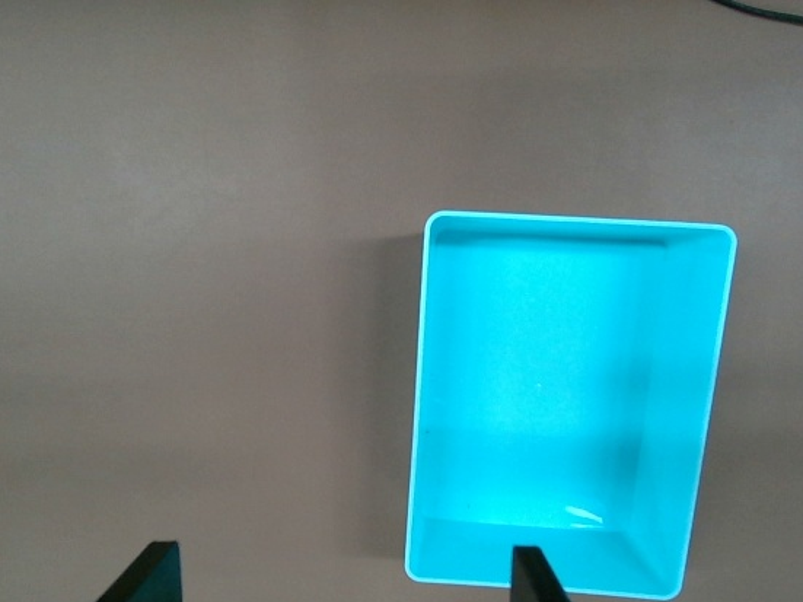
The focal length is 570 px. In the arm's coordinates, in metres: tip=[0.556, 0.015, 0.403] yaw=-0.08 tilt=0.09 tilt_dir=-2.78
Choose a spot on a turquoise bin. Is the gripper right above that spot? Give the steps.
Turquoise bin: at (570, 338)
Where the gripper would land: (404, 350)
Error right in the image ~ 0.161 m
Error up in the image ~ 0.011 m
Image right, in the arm's axes = (cos(yaw), sin(yaw)) = (cos(-0.08), sin(-0.08)) = (0.997, -0.080)
Image up, in the arm's axes = (-sin(yaw), cos(yaw)) = (0.080, 0.997)
Move = error right * image right + error up * image up = 0.161 * (0.997, -0.080) + 0.011 * (0.080, 0.997) = (0.161, -0.002) m
Goal = tip + move = (0.556, 0.015) + (0.161, -0.002) = (0.717, 0.013) m
Length of the move = sqrt(0.161**2 + (-0.002)**2) = 0.161 m
Lined up (within 0.02 m)? 0.161 >= 0.02, so no
